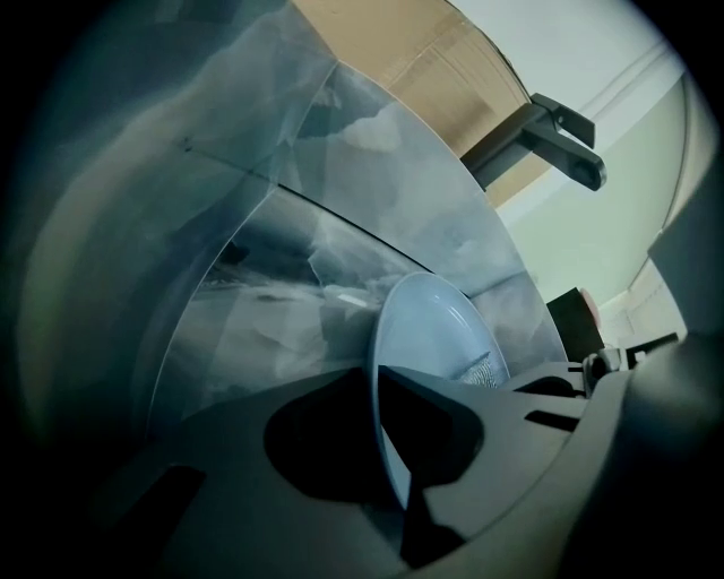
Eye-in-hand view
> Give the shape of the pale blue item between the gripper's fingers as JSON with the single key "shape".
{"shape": "round"}
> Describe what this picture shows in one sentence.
A wrist-camera view shows a gripper's dark fingers around the edge of a pale blue plate, with shiny, translucent-looking panels behind it and a brown cardboard-like surface and a pale green area further back.
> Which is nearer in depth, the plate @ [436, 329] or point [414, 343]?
point [414, 343]
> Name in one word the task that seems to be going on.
Grasping
